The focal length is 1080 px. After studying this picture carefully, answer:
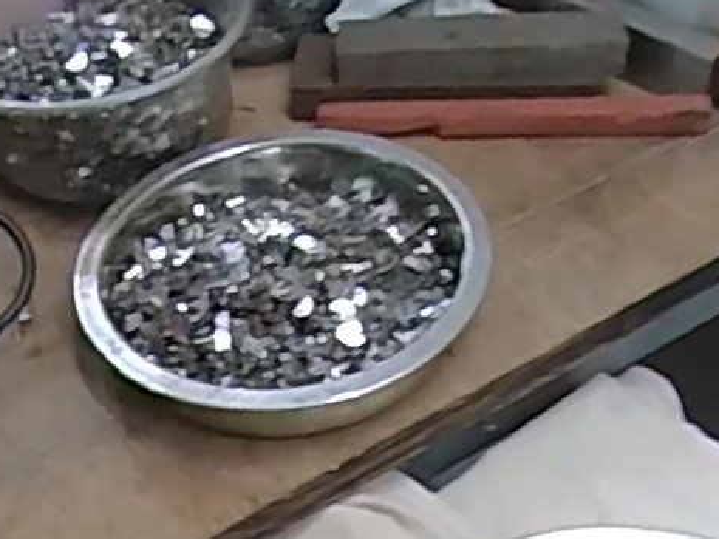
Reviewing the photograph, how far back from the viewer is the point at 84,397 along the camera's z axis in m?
0.329

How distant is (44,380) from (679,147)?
0.240 metres

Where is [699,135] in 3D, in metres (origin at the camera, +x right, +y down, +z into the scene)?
(0.129, -0.051, 0.403)

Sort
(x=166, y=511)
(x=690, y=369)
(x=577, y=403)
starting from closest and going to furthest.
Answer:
(x=166, y=511) < (x=577, y=403) < (x=690, y=369)

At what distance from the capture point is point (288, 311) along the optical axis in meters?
0.306

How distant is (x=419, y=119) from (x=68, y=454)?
18.2cm

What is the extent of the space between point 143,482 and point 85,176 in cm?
12.0

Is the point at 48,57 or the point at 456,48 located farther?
the point at 456,48

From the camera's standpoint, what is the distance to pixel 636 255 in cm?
36.0

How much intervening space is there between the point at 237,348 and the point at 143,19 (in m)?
0.150

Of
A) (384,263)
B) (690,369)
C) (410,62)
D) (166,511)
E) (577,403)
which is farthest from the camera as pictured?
(690,369)

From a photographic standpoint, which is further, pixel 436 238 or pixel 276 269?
pixel 436 238

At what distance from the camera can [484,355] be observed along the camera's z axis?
1.073ft

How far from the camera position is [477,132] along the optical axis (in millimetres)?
409

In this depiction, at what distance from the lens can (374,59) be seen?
1.343 feet

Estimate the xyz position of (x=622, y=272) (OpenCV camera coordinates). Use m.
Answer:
(0.087, 0.001, 0.354)

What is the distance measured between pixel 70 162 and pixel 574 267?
0.569ft

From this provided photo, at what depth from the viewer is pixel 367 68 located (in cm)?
41.0

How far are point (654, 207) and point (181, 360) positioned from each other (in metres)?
0.176

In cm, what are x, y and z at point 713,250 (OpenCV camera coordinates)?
(11.9, -0.6, 35.9)

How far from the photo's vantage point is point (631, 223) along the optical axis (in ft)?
1.220

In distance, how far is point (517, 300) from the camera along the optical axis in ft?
1.128
